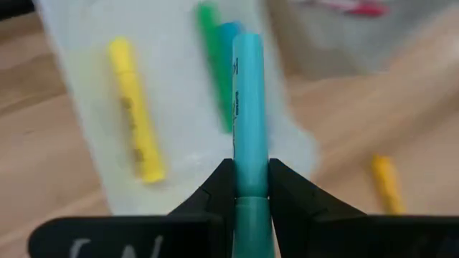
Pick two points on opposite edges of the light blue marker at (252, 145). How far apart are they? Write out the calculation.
True span ≈ 1.5 cm
Endpoints: (233, 145), (267, 145)
Span in the image = 267 - 233 = 34 px
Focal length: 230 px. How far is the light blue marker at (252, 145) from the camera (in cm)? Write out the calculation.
Depth = focal length · true span / span in the image = 230 · 1.5 / 34 = 10.1 cm
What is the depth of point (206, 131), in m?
0.22
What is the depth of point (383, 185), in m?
0.28
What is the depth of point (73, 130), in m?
0.19
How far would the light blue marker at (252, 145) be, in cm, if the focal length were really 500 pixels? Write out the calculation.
Depth = focal length · true span / span in the image = 500 · 1.5 / 34 = 22.1 cm
